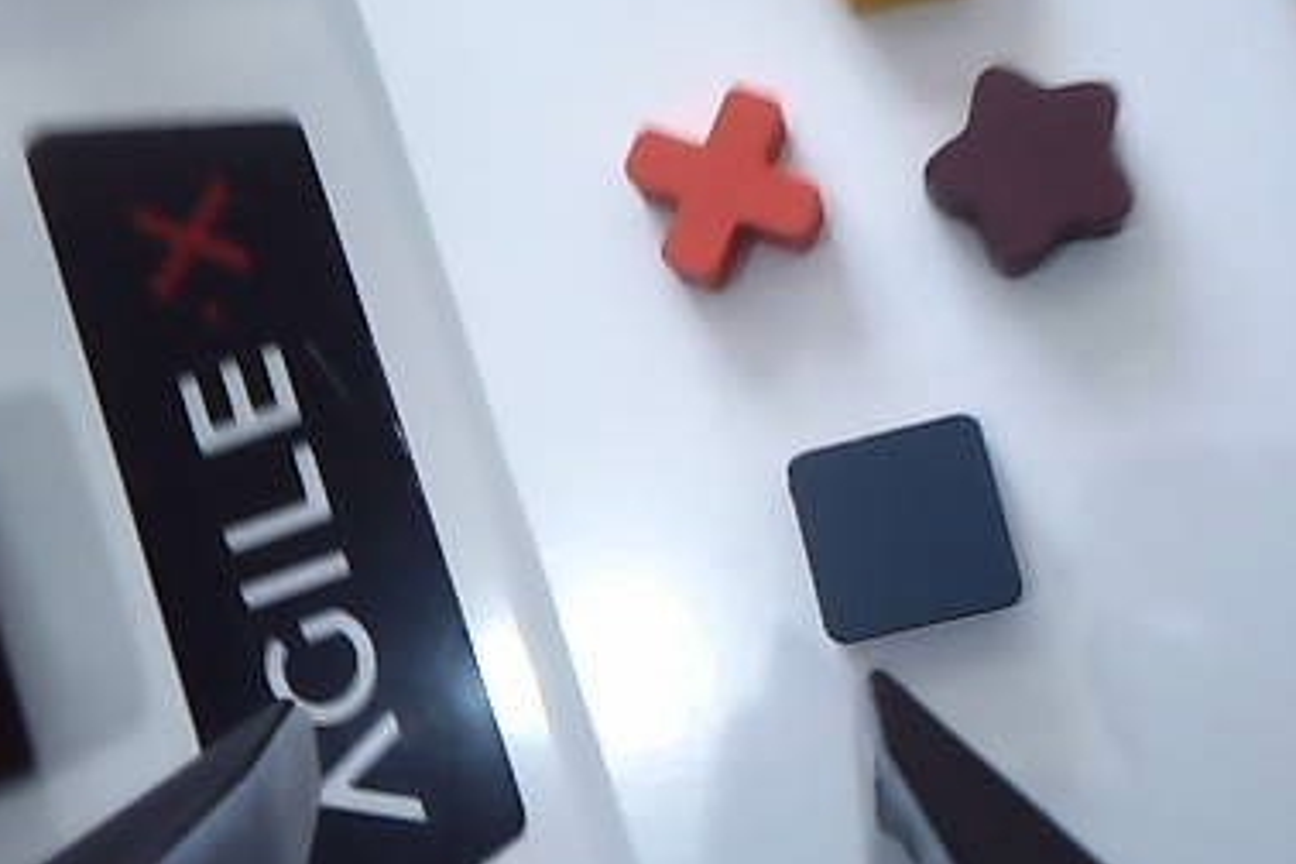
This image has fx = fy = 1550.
Tell me how wide the navy-blue square wooden cube at 903,519 is.
~2.8 centimetres
The red cross at 728,186 from the navy-blue square wooden cube at 903,519, distance?
~5.5 centimetres
